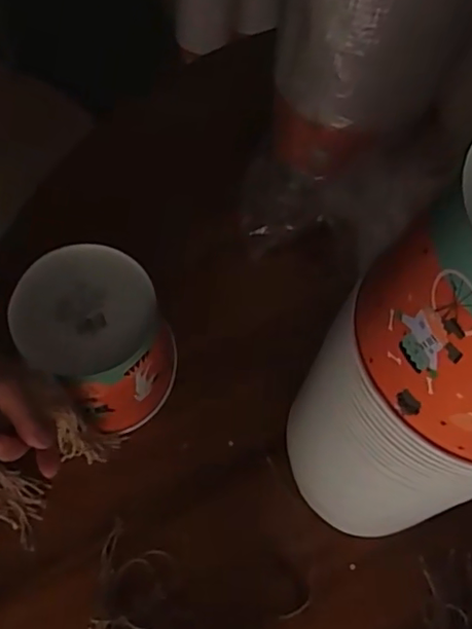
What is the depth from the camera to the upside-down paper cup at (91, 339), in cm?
58.4
